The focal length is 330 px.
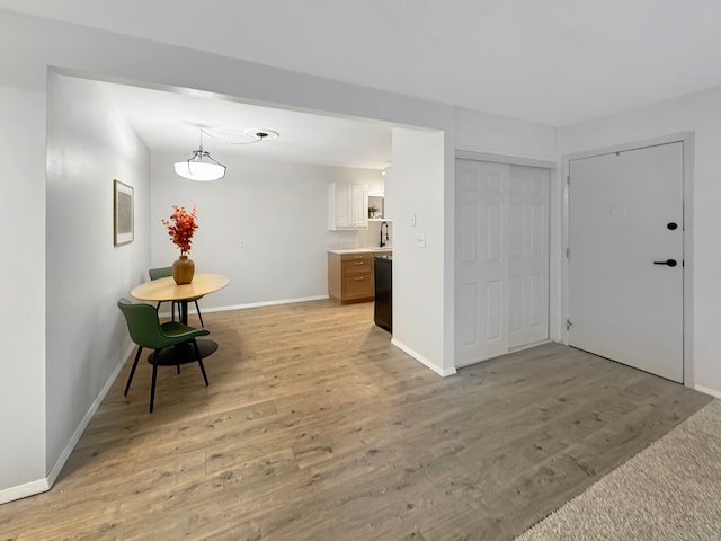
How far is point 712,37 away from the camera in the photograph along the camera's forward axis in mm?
1848

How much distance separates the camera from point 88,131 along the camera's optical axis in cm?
228

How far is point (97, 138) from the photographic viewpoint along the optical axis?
97.3 inches

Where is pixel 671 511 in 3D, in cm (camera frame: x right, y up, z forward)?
(144, -111, 154)

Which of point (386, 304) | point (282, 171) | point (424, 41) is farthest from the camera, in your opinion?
point (282, 171)

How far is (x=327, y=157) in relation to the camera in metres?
5.22

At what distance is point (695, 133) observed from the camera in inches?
103

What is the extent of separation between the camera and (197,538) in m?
1.42

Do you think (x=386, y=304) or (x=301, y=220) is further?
(x=301, y=220)

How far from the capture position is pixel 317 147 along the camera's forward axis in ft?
14.9

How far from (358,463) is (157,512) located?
999 millimetres

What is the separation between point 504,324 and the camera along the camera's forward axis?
338 cm

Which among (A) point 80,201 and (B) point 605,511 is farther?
(A) point 80,201

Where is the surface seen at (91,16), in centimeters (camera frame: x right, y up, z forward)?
(-133, 126, 164)

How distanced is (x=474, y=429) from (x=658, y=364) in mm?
2021

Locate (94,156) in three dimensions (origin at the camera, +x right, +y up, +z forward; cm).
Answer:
(-194, 83, 241)

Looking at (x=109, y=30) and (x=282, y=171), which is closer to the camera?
(x=109, y=30)

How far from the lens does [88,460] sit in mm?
1896

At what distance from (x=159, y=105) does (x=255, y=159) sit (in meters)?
2.44

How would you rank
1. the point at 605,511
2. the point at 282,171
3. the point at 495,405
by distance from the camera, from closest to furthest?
1. the point at 605,511
2. the point at 495,405
3. the point at 282,171

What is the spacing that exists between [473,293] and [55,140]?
3188mm

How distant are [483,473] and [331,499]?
2.71ft

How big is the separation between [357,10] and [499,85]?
1357mm
